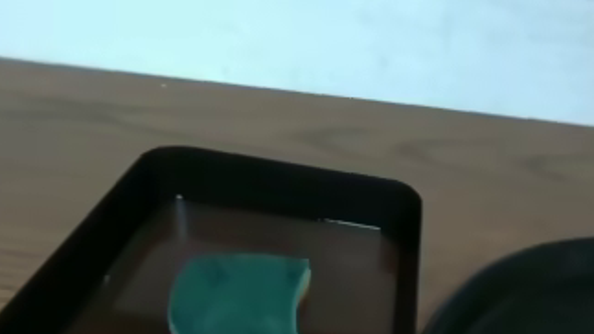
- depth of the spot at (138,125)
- about 52.5 centimetres
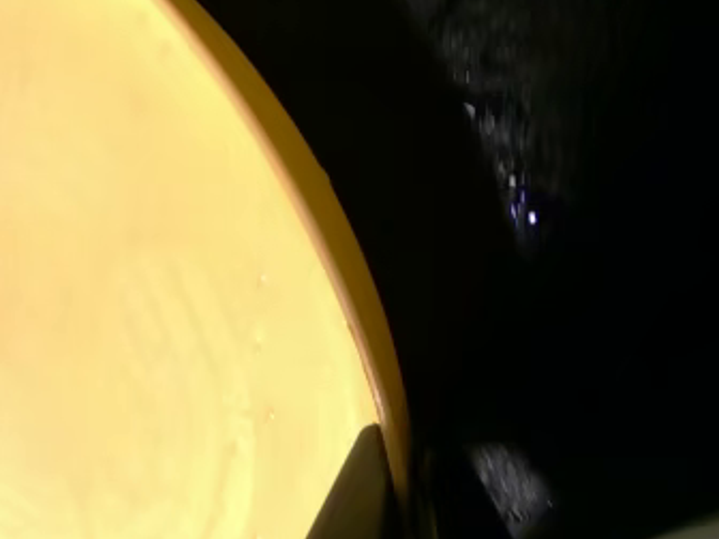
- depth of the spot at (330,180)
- about 10.0 centimetres
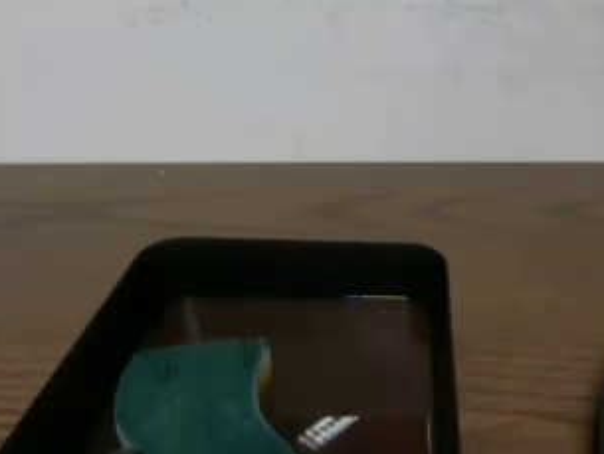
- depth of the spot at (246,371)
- about 32.2 centimetres
